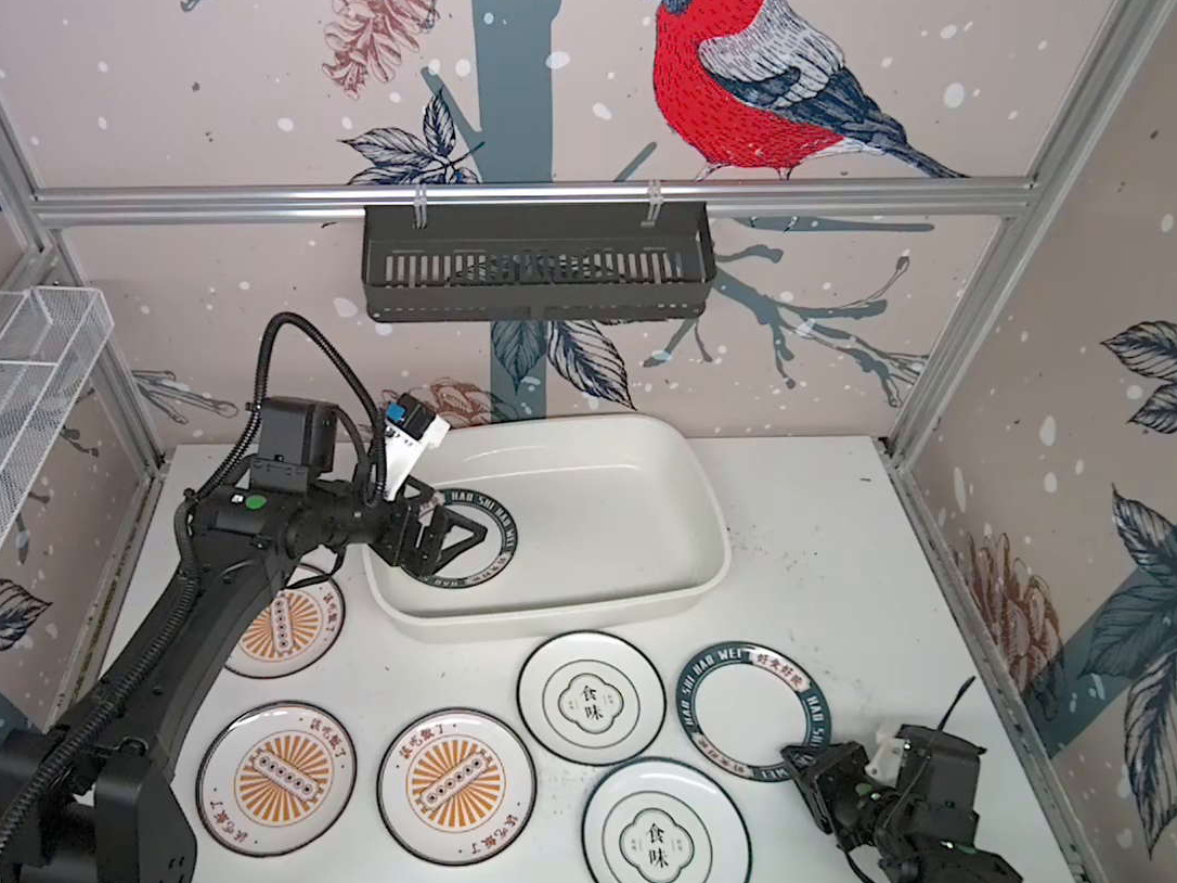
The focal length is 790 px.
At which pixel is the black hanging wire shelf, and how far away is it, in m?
(460, 263), 0.957 m
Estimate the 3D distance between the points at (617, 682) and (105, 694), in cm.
64.6
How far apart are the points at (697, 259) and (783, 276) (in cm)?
18.7
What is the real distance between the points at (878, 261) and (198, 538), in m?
0.931
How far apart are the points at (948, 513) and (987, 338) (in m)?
0.253
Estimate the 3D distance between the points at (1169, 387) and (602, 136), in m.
0.632
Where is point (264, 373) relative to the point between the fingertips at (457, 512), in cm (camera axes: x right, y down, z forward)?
-15.3, -11.3, -15.7
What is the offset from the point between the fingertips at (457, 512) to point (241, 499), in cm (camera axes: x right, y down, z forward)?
-15.9, -0.9, -20.1
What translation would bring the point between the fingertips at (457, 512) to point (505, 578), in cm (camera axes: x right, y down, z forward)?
5.5, 8.8, 25.7
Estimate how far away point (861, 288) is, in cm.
106.7
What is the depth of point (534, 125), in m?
0.912
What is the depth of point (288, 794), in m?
0.886
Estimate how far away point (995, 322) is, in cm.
104.7
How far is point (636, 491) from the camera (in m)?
1.176
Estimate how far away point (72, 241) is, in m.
1.008
